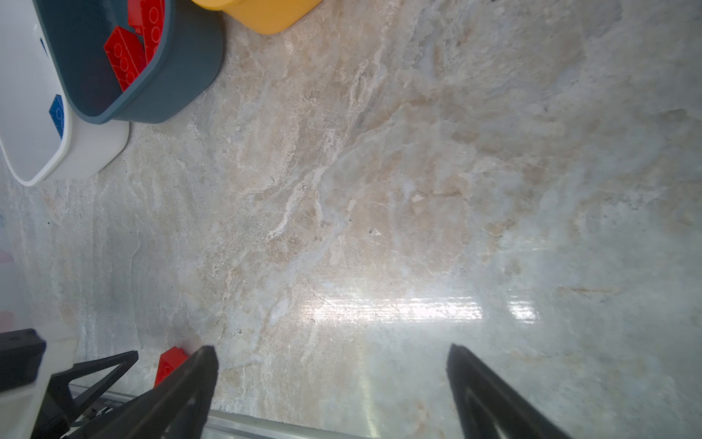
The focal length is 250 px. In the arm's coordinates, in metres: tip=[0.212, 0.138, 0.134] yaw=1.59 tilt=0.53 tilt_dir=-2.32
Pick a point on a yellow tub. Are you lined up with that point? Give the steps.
Yellow tub: at (264, 15)
Spot straight below the gripper: (388, 268)
Gap right in the picture: about -0.088 m
Gap up in the picture: about 0.183 m
Picture right, in the arm's axes = (cos(yaw), sin(yaw)) = (cos(1.59), sin(1.59)) = (-0.019, 1.000)
Picture up, in the arm's axes = (-sin(yaw), cos(yaw)) = (-1.000, -0.019)
Move = gap right * picture right + gap up * picture up = -0.088 * (-0.019, 1.000) + 0.183 * (-1.000, -0.019) = (-0.181, -0.091) m
New position = tip + move = (0.212, 0.138) + (-0.181, -0.091) = (0.031, 0.047) m
Distance to move = sqrt((-0.181)^2 + (-0.091)^2) = 0.203 m
Lined up (within 0.02 m)? 0.203 >= 0.02, so no
